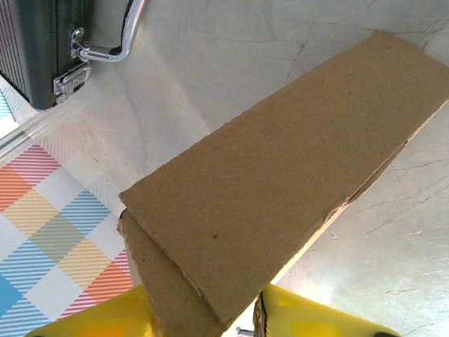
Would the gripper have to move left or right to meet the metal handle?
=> Left.
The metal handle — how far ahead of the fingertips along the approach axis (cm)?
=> Estimated 20.5 centimeters.
